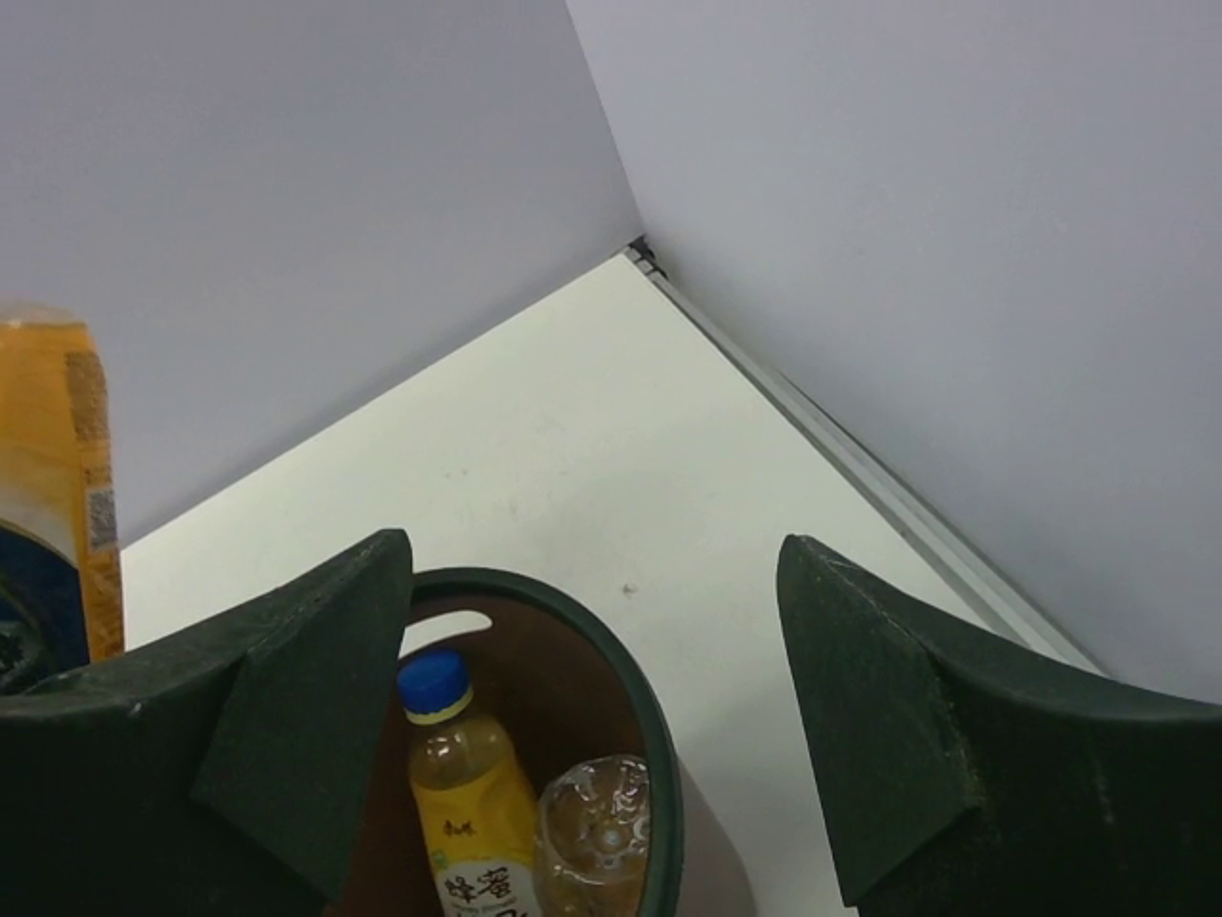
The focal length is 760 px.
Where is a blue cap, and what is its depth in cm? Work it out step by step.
Location: (434, 682)
Edge pixels: (402, 696), (469, 674)
Size in pixels = sqrt((469 - 402)^2 + (696 - 674)^2) = 71 px
Actual size ≈ 3.0 cm
Distance from the camera = focal length * actual size / size in pixels = 760 * 3.0 / 71 = 32.1 cm
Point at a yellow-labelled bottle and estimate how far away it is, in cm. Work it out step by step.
Location: (472, 791)
Edge pixels: (416, 801), (524, 774)
Size in pixels = sqrt((524 - 416)^2 + (801 - 774)^2) = 111 px
Actual size ≈ 4.9 cm
Distance from the camera = focal length * actual size / size in pixels = 760 * 4.9 / 111 = 33.5 cm
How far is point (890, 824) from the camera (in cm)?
9.1
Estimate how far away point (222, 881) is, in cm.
7.9
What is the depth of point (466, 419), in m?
0.74
